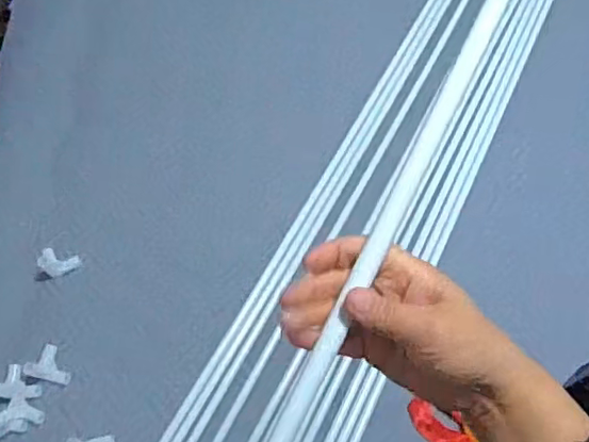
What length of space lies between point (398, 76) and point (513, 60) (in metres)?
0.219

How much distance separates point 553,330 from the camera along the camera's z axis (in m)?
1.010

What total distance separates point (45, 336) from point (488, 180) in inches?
31.15

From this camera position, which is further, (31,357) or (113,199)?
(113,199)

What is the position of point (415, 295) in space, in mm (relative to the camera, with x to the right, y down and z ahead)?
(73, 45, 379)

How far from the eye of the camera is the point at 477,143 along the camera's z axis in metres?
1.158

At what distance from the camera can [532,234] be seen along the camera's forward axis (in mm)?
1097

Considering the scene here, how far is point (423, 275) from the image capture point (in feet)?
1.248

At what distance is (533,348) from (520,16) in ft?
2.107

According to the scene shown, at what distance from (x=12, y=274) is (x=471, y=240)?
2.512 feet

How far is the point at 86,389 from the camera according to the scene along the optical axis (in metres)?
0.982

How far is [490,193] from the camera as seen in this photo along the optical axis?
3.709ft

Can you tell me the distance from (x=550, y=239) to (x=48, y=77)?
100.4 centimetres

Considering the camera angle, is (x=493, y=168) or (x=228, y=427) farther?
(x=493, y=168)

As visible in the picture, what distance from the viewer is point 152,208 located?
1162 millimetres

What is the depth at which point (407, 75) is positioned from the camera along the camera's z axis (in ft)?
4.038

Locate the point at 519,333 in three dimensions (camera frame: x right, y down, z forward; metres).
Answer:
(0.366, 0.185, 1.020)

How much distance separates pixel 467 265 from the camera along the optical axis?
1068 mm

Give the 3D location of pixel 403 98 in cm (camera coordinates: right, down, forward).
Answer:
(20.6, -22.9, 120.8)

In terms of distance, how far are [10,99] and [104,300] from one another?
19.93 inches

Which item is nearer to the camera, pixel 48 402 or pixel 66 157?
pixel 48 402
